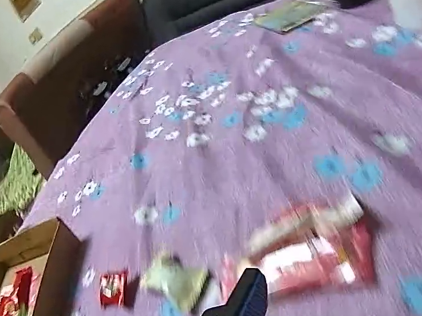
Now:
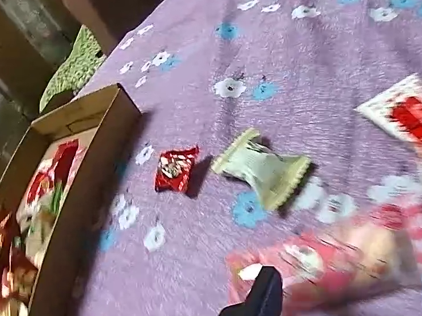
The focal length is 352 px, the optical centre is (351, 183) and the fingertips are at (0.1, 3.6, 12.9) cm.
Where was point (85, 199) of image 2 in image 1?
out of view
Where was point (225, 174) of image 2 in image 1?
[150, 289]
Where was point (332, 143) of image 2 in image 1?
[223, 254]
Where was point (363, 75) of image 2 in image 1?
[241, 192]
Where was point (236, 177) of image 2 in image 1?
[157, 291]
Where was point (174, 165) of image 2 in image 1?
[112, 284]
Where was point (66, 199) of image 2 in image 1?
out of view
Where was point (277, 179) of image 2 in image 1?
[185, 288]
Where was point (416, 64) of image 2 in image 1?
[280, 175]
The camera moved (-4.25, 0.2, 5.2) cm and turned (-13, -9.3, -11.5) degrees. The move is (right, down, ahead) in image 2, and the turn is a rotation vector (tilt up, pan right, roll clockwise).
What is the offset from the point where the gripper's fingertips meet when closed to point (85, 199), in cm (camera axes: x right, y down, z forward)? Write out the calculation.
In image 1: out of view, so can't triangulate
Depth ≈ 21.1 cm
Right of the camera ≈ -20.3 cm
Down from the camera ≈ 1.3 cm
Offset = (right, down, depth) - fingertips = (-20.3, 1.3, 21.1) - (0.1, 3.6, 12.9) = (-20.4, -2.3, 8.2) cm
Is that point where the fingertips would close? no
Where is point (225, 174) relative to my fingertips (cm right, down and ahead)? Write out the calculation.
In image 1: (150, 289)
Lens distortion: too large to triangulate
Depth ≈ 19.2 cm
Right of the camera ≈ -7.2 cm
Down from the camera ≈ -0.5 cm
Offset = (right, down, depth) - fingertips = (-7.2, -0.5, 19.2) - (0.1, 3.6, 12.9) = (-7.3, -4.1, 6.3) cm
Is that point where the fingertips would close? no
